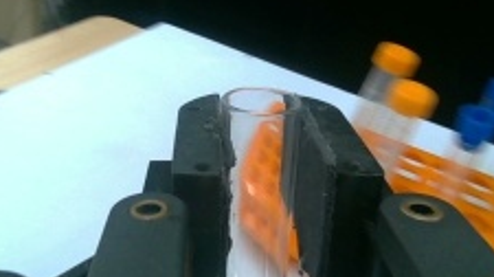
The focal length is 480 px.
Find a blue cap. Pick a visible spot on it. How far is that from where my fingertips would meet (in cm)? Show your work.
Where the fingertips would meet: at (247, 138), depth ≈ 11.2 cm
Blue cap: at (479, 124), depth ≈ 23.3 cm
Forward = object depth − fingertip depth = 23.3 − 11.2 = 12.1 cm
Right of the fingertips ≈ 12.5 cm
Down from the fingertips ≈ -0.5 cm
Straight-line distance = √(forward² + right² + down²) = √(12.1² + 12.5² + (-0.5)²) = 17.4 cm
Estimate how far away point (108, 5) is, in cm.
149.1
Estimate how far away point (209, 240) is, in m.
0.082
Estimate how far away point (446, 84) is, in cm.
101.0
